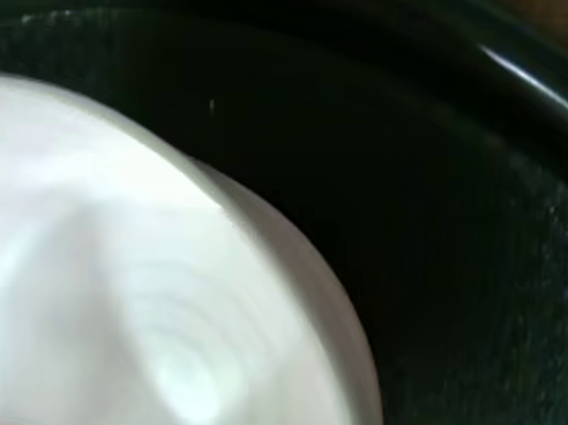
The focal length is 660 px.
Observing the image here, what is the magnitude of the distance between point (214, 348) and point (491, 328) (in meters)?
0.06

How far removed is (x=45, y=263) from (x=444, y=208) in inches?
3.28

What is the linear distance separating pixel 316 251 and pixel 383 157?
2.3cm

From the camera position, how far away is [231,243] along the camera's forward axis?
12.5cm

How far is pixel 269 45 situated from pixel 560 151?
0.06 meters

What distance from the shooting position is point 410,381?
0.410 feet

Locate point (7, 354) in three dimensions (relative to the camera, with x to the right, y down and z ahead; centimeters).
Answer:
(-5.9, 3.1, 15.0)

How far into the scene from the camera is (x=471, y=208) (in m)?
0.12

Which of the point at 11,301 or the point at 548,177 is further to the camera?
the point at 11,301

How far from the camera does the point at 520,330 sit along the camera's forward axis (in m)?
0.11

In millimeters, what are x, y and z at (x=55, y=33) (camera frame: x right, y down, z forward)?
(-47, -37, 149)

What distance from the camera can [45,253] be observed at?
0.471 ft

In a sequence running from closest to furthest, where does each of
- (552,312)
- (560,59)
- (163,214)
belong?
(560,59)
(552,312)
(163,214)

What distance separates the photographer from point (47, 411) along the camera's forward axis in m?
0.15

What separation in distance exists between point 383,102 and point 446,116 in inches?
0.47

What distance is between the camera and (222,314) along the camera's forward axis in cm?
13.2

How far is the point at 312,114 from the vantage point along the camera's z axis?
126 mm

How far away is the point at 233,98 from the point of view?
0.13 m

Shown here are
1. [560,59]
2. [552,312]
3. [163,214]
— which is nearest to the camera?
[560,59]

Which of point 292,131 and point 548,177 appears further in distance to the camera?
point 292,131

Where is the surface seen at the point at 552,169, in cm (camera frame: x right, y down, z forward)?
(4.5, -0.7, 10.6)

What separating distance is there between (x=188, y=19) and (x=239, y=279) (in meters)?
0.05

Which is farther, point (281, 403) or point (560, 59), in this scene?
point (281, 403)
